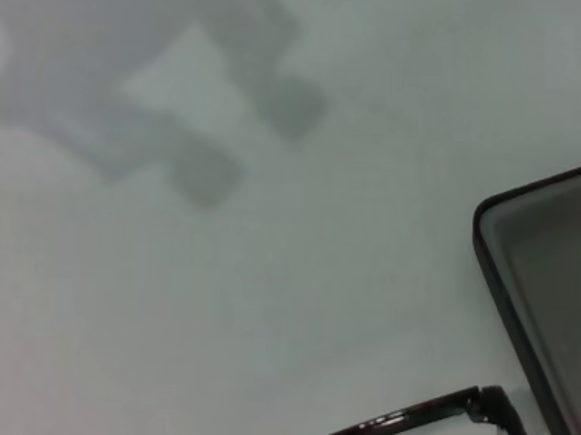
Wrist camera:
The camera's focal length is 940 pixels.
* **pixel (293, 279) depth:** 23.1 centimeters
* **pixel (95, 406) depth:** 22.5 centimeters
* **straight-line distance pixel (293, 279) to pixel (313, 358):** 2.1 centimeters
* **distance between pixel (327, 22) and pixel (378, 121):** 3.4 centimeters
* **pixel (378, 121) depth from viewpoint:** 24.5 centimeters
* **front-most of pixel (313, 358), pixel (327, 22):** pixel (313, 358)
